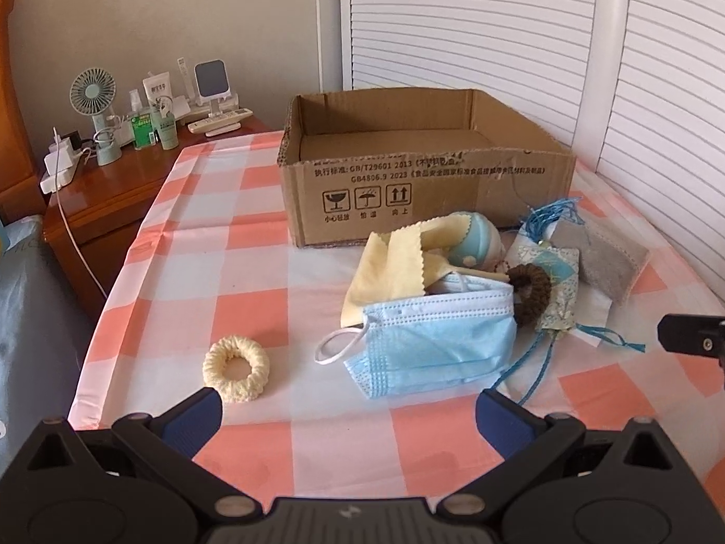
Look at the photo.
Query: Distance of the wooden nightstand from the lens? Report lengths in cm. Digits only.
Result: 54.1
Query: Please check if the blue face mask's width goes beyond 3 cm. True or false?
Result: true
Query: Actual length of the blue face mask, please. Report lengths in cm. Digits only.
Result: 10.2
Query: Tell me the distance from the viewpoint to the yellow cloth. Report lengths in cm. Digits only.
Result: 23.7
